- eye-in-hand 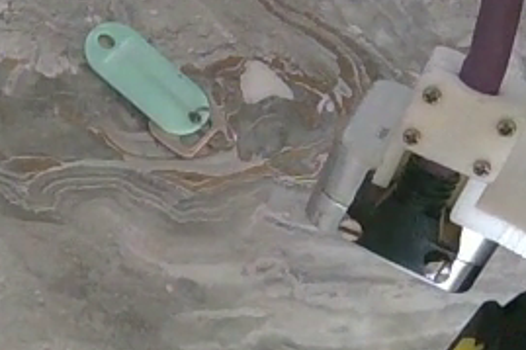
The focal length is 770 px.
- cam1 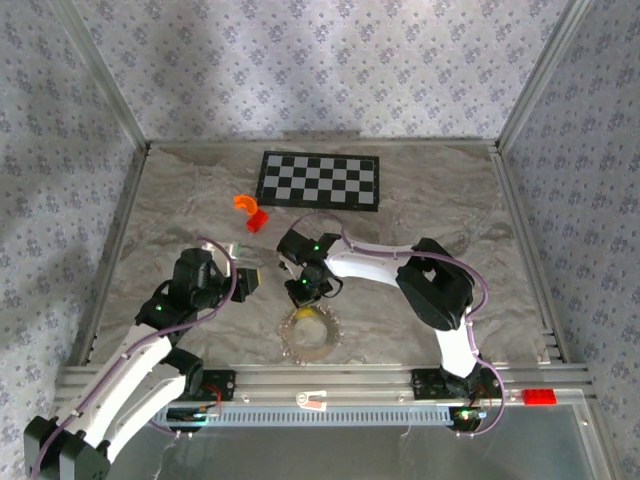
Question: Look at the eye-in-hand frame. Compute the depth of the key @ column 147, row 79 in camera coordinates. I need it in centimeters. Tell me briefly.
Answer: Roughly 26.0cm from the viewpoint.

